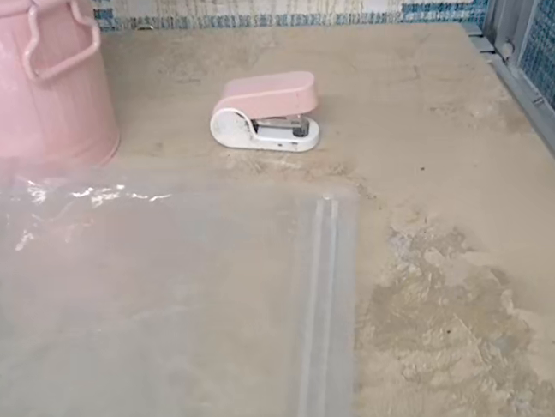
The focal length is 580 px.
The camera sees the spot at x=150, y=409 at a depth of 24cm.
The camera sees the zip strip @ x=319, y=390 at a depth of 25cm.
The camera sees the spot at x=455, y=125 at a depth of 39cm.
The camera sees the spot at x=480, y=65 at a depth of 44cm.
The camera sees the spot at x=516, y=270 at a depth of 29cm.
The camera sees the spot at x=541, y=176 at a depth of 35cm.
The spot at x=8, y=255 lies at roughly 31cm from the camera.
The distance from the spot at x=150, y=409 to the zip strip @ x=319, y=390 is 7cm.
